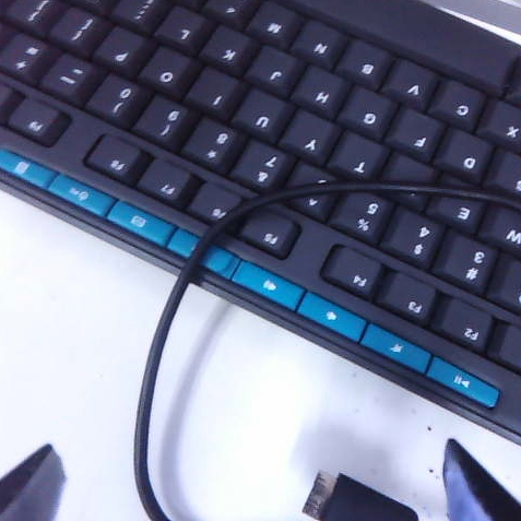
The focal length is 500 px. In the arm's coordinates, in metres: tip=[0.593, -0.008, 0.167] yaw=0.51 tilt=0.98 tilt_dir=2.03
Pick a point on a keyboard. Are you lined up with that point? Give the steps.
Keyboard: at (272, 117)
Where the gripper would land, going straight down: (259, 463)
Offset right in the picture ≈ -0.001 m
Offset up in the picture ≈ 0.113 m
Picture right, in the arm's axes = (cos(yaw), sin(yaw)) = (cos(0.51), sin(0.51)) = (0.873, 0.488)
Picture up, in the arm's axes = (-sin(yaw), cos(yaw)) = (-0.488, 0.873)
Move = offset right * picture right + offset up * picture up = -0.001 * (0.873, 0.488) + 0.113 * (-0.488, 0.873) = (-0.056, 0.098) m
Target = tip + move = (0.593, -0.008) + (-0.056, 0.098) = (0.537, 0.090) m
Distance to move = sqrt((-0.056)^2 + 0.098^2) = 0.113 m
Lined up (within 0.02 m)? 0.113 >= 0.02, so no
